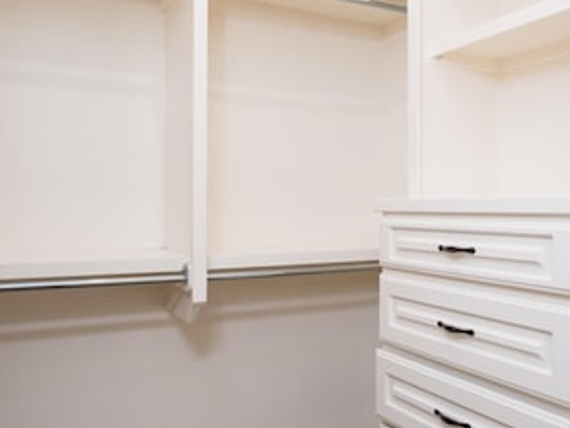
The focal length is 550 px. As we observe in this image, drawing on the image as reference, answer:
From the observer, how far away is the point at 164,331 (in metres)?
2.08

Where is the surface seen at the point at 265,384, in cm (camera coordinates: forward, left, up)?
(225, 8, -69)

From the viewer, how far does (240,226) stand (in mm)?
2216

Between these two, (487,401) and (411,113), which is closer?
(487,401)

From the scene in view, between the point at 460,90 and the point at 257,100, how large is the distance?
81cm

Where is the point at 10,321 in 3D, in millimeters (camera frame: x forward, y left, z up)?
(1850, 905, -356)

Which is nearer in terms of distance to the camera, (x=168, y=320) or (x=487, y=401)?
(x=487, y=401)

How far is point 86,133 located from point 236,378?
109 cm

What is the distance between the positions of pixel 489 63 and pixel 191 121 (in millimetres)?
1038

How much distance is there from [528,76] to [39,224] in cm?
172

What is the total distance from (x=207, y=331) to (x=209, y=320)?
1.8 inches

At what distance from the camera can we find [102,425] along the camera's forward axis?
6.51 ft

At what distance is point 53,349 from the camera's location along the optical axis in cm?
191

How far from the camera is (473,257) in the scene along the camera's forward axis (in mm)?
1336

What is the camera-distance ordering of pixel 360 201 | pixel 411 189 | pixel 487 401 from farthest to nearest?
pixel 360 201 > pixel 411 189 > pixel 487 401

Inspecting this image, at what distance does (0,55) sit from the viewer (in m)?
1.84

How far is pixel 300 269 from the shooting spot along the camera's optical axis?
75.9 inches

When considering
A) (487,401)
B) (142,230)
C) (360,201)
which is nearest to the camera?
(487,401)

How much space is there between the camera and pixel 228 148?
7.18 feet

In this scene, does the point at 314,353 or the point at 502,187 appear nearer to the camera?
the point at 502,187

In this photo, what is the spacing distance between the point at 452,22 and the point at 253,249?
3.65 ft

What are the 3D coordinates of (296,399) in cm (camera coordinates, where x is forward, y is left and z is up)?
(231, -5, -77)

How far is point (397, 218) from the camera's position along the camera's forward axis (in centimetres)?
161
